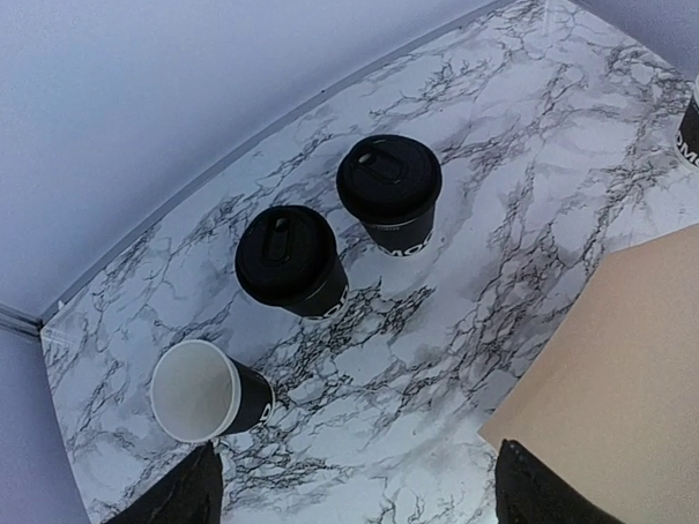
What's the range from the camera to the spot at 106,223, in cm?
Approx. 51.7 cm.
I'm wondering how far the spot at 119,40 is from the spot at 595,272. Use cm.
Approx. 56.4 cm.
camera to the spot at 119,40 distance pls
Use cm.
Approx. 34.4 cm.
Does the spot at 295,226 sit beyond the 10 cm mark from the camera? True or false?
True.
